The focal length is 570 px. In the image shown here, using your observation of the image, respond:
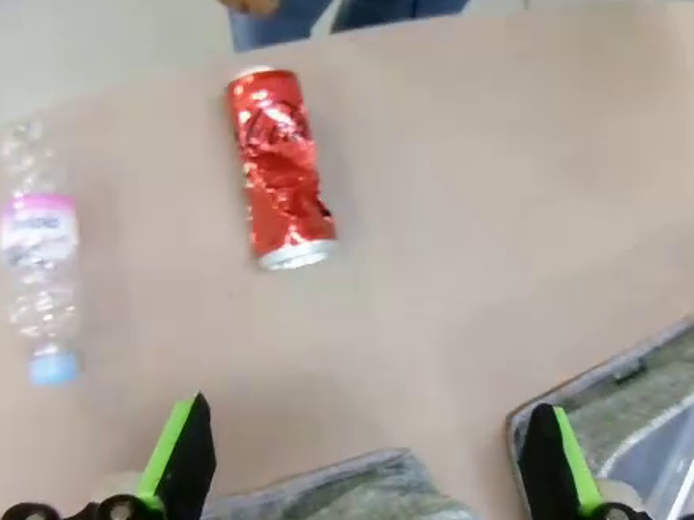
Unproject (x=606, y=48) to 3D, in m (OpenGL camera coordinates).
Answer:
(0.241, 0.197, -0.471)

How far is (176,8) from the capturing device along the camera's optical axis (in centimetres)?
133.1

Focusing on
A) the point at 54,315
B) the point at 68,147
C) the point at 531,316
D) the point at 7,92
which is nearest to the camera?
the point at 54,315

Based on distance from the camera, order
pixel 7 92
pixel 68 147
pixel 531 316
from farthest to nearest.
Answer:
pixel 7 92
pixel 531 316
pixel 68 147

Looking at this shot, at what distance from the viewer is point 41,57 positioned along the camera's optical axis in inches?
49.49

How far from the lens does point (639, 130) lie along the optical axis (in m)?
0.464

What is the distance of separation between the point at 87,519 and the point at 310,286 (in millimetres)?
300

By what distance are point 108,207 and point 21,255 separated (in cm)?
7.8

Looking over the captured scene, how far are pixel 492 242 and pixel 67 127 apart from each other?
12.95 inches

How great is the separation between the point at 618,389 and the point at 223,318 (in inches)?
11.59

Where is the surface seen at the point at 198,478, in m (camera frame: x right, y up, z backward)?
(-0.036, -0.053, -0.129)

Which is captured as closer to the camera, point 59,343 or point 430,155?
point 59,343

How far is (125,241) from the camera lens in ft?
1.237

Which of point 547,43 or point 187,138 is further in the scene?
point 547,43

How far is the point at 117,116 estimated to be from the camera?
388mm

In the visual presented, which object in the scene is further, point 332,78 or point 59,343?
point 332,78

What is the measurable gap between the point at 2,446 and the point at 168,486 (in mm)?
320

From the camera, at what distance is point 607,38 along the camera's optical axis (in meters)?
0.473

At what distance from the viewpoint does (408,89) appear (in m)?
0.429

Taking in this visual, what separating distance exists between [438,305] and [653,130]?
0.271 meters

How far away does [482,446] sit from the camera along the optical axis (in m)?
0.400

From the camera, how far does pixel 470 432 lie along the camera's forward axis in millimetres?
400

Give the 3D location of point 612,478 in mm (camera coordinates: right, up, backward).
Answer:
(216, -174, -407)
